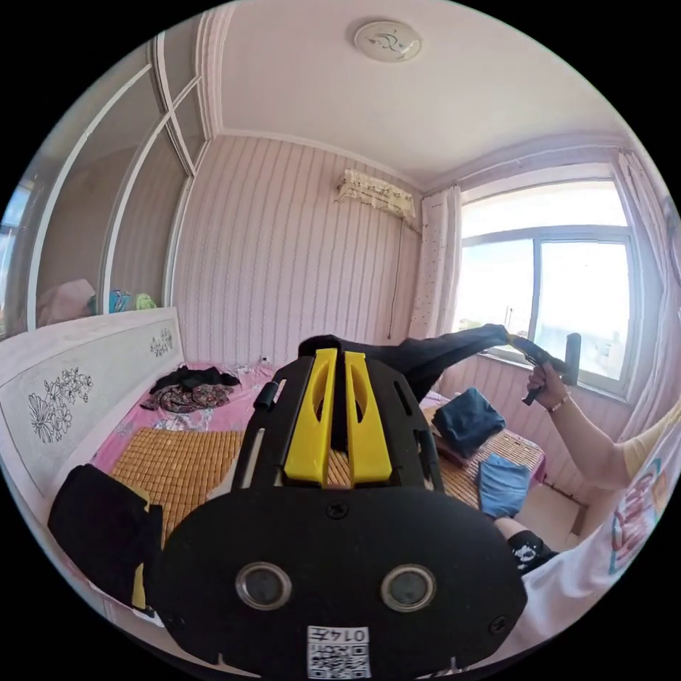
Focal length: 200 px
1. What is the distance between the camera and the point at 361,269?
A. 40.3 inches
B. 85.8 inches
B.
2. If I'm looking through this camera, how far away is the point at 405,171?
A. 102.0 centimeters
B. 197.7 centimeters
B.
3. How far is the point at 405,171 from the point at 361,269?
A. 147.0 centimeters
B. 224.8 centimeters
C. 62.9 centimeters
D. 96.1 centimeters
A.
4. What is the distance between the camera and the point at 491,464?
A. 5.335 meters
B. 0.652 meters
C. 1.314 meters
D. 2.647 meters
B.
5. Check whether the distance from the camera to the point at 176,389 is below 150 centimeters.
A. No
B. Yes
B.
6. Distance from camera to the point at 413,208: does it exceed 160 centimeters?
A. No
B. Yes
B.
